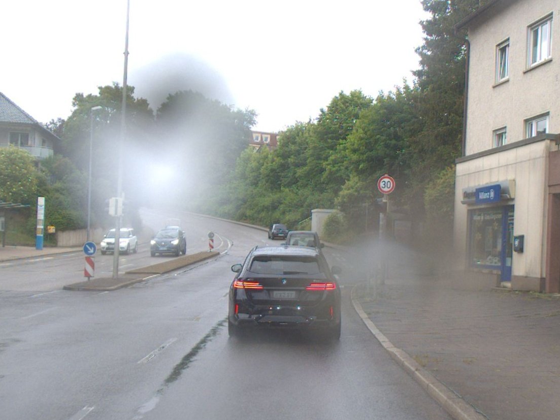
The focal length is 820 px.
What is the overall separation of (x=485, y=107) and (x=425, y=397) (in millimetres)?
22714

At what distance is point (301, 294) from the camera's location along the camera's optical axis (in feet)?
40.9

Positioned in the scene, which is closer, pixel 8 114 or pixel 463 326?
pixel 463 326

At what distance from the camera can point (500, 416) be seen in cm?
676

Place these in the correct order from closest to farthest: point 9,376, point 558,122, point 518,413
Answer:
point 518,413, point 9,376, point 558,122

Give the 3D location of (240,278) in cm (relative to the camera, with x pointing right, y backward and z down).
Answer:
(-60, -1252, 99)

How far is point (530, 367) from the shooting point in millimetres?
9670

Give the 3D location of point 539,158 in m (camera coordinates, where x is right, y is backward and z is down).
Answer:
(6.43, -20.24, -1.21)

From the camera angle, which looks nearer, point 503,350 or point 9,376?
point 9,376

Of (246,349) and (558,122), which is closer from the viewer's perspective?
(246,349)

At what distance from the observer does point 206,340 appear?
12515 millimetres

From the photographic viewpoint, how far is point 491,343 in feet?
39.9

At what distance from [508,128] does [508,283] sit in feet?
23.3

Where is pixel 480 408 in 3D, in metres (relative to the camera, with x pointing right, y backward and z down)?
(1.75, -7.09, 1.66)

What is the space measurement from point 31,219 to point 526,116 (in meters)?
43.3

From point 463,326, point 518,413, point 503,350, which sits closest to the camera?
point 518,413

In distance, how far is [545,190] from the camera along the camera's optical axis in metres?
19.8

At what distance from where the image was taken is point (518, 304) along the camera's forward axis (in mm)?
17296

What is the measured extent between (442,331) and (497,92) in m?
16.1

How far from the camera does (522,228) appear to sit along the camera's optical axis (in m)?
21.1

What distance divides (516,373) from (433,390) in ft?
4.08

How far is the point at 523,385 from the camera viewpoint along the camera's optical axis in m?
8.37

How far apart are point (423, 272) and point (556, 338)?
21365 millimetres
